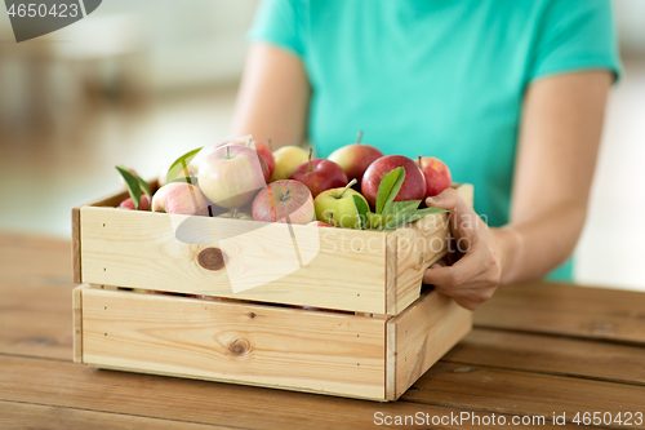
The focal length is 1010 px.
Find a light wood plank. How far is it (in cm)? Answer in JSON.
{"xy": [244, 256], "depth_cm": 106.3}
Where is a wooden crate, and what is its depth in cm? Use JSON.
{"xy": [262, 315], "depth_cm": 107.5}
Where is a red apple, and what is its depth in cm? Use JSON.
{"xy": [232, 176], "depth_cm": 108.4}
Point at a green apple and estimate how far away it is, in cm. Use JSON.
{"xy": [338, 207], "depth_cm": 107.3}
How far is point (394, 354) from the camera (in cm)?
104.5
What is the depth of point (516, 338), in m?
1.248
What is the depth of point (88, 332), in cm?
113.8
